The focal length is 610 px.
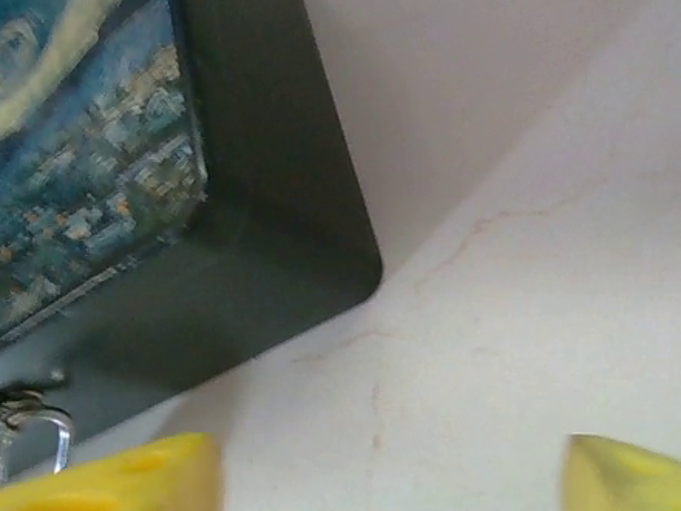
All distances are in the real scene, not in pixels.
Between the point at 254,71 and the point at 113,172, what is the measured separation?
5.4cm

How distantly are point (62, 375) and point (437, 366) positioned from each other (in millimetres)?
121

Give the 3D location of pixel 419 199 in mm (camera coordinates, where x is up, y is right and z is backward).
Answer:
(19, 27, -206)

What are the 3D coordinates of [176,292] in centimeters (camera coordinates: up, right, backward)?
(-1.0, -4.4, -16.9)

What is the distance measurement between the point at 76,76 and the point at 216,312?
0.082 metres

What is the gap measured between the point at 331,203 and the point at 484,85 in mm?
68

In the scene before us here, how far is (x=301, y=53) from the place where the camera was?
0.233 metres

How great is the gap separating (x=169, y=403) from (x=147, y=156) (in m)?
0.129

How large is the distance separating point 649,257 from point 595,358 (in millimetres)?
32

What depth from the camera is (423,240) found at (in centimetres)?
20.1

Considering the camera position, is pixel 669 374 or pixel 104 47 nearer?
pixel 669 374

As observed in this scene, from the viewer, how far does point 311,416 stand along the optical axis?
209 millimetres

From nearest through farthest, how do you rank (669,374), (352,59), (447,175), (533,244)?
(669,374), (533,244), (447,175), (352,59)

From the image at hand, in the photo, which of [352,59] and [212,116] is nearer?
[212,116]

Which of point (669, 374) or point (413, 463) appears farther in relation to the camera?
point (413, 463)

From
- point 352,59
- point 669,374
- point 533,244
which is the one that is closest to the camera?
point 669,374

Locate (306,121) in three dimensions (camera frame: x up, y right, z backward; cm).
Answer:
(4.5, -1.1, -20.5)

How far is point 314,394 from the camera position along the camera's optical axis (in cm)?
21.0

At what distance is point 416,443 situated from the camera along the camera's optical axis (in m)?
0.185

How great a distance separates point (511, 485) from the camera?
0.165 meters

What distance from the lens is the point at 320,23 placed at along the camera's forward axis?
0.256 meters

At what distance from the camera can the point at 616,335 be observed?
15.9 centimetres

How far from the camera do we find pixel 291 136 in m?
0.189
